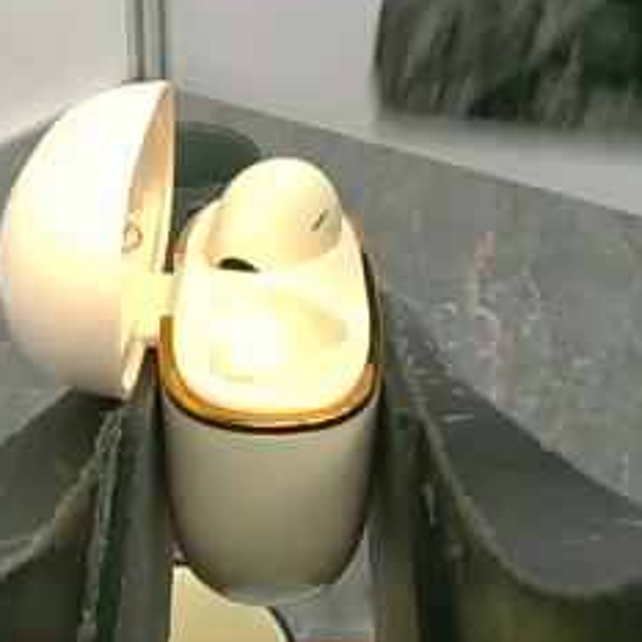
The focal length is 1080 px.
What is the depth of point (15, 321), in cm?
10.1
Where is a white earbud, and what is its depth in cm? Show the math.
Location: (279, 216)
Endpoints: (216, 214), (340, 214)
Span in pixels = 340 − 216 = 124 px
Actual span ≈ 1.5 cm
Distance = focal length × actual span / span in pixels = 1080 × 1.5 / 124 = 13.1 cm
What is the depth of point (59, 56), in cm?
90.6
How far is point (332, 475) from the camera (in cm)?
10.4
